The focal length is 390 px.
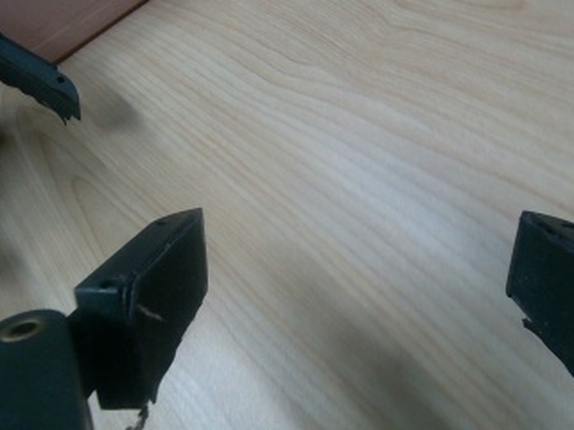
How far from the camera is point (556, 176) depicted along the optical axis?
5.63 inches

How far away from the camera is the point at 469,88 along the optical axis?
174mm

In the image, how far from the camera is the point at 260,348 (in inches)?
5.62

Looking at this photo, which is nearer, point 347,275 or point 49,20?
point 347,275

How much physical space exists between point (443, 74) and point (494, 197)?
0.072m

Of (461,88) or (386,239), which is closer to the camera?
(386,239)

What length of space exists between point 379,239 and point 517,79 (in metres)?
0.101

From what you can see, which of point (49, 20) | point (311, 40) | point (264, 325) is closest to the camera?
point (264, 325)

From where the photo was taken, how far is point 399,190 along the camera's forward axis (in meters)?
0.158

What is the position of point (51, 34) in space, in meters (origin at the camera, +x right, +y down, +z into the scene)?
(-0.149, -0.115, 0.259)

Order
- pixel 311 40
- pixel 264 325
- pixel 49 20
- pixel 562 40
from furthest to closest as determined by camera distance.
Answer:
pixel 49 20
pixel 311 40
pixel 562 40
pixel 264 325

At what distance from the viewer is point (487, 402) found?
0.115 meters

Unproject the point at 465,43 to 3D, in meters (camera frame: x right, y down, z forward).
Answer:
(0.090, -0.086, 0.188)

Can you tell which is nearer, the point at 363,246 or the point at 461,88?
the point at 363,246

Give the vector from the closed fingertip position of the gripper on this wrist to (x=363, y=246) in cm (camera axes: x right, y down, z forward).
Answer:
(1.2, 0.4, 4.0)

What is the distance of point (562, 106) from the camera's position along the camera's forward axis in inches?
6.16

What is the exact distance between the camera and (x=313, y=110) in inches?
7.58

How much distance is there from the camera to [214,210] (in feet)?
0.585

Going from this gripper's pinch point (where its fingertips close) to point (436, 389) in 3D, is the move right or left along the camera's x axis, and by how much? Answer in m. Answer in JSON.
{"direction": "right", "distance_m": 0.030}

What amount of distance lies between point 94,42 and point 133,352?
0.890 feet

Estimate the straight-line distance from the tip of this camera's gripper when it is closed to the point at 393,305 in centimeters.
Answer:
4.1

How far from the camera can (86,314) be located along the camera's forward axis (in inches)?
2.58

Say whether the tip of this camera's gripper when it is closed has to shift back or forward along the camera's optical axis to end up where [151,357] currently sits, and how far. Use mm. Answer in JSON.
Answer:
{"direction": "back", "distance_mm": 39}

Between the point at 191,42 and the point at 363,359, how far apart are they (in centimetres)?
21.2

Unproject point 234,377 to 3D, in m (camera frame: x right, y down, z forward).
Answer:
(-0.019, 0.058, 0.141)

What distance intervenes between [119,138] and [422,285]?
0.175 m

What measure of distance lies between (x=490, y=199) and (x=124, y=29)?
258mm
